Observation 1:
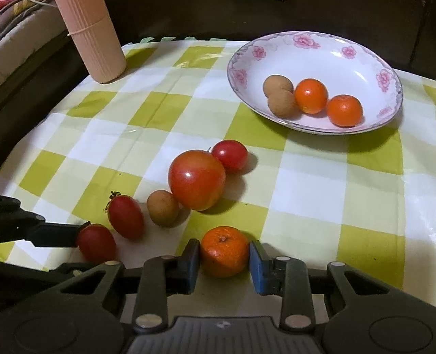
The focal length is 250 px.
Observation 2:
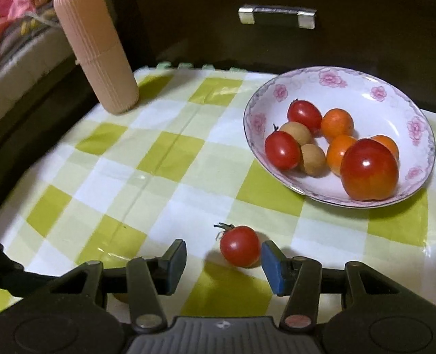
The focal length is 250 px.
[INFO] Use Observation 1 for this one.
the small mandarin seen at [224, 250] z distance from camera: 13.1 cm
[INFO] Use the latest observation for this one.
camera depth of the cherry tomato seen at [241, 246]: 16.3 cm
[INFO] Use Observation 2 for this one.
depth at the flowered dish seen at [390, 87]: 21.2 cm
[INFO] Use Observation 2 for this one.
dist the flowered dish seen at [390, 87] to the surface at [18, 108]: 46.9 cm
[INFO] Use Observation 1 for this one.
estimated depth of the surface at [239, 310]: 14.7 cm
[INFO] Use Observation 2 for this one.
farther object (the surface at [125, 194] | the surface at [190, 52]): The surface at [190, 52]
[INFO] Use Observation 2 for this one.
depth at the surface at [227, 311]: 15.6 cm
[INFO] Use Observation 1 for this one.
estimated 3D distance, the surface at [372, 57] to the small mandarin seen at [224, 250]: 26.8 cm
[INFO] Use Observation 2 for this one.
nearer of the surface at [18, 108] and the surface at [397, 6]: The surface at [397, 6]
